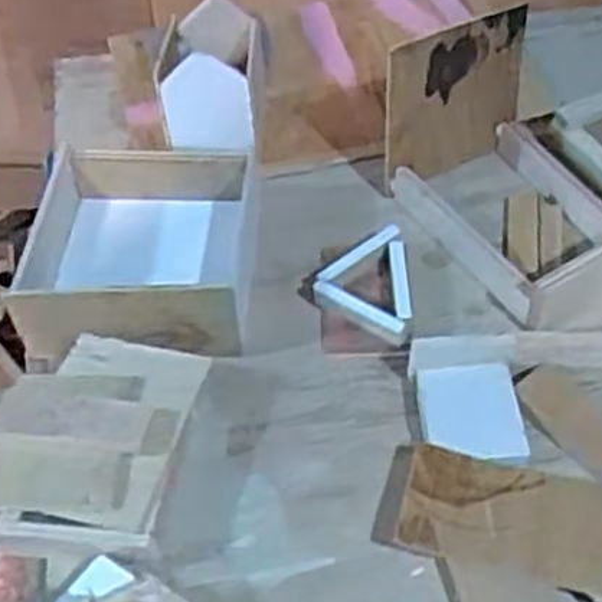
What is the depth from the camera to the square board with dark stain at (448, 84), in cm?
75.1
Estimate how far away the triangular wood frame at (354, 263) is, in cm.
68.9
